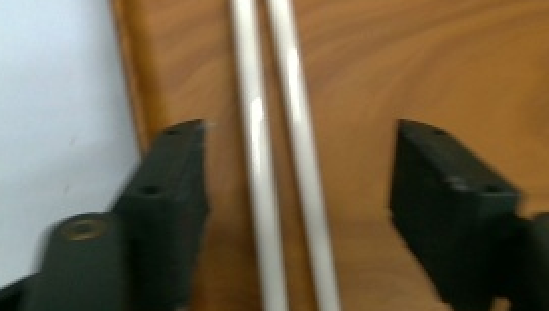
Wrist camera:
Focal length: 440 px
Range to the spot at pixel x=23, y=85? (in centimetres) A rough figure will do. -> Around 12 centimetres.
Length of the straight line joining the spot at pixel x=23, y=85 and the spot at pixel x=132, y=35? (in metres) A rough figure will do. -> Around 0.03 metres.
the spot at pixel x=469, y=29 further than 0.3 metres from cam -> Nope.
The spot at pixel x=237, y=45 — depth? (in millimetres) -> Around 133 millimetres.
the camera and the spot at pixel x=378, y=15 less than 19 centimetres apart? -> Yep.
